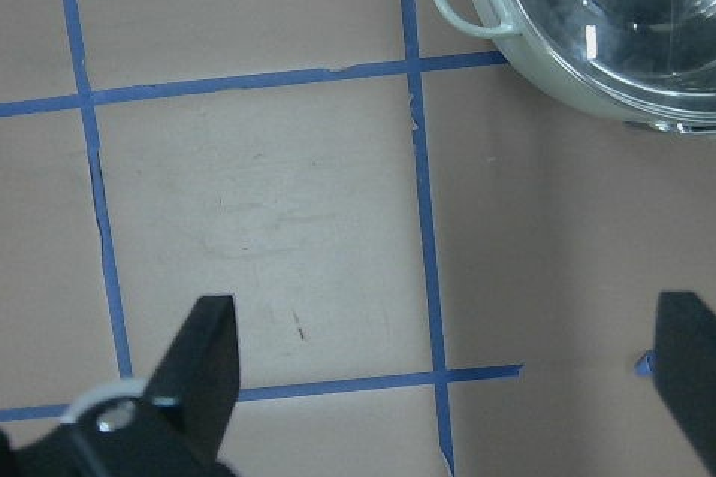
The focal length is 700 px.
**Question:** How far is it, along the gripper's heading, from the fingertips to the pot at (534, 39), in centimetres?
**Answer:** Around 21.5 cm to go.

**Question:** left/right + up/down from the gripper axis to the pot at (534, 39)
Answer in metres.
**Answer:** You'd move 0.055 m to the right and 0.048 m up.

